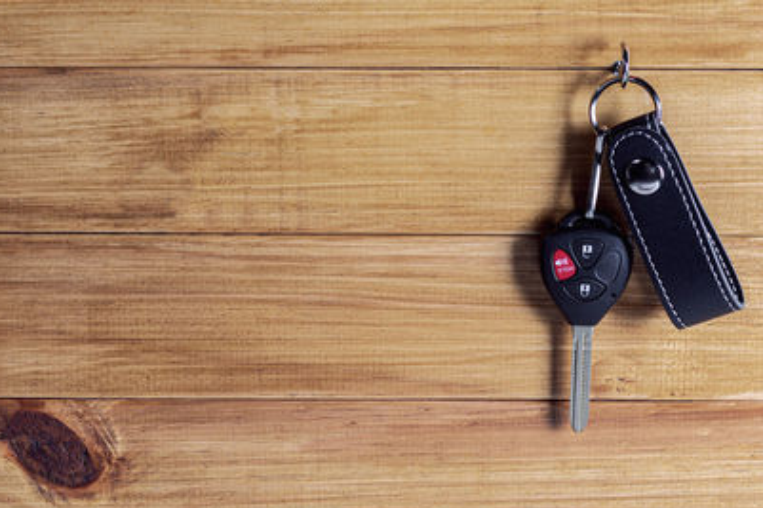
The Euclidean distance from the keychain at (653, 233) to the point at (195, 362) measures 18 cm.
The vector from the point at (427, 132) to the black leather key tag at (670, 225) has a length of 10 cm.
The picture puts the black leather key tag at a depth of 31 cm.
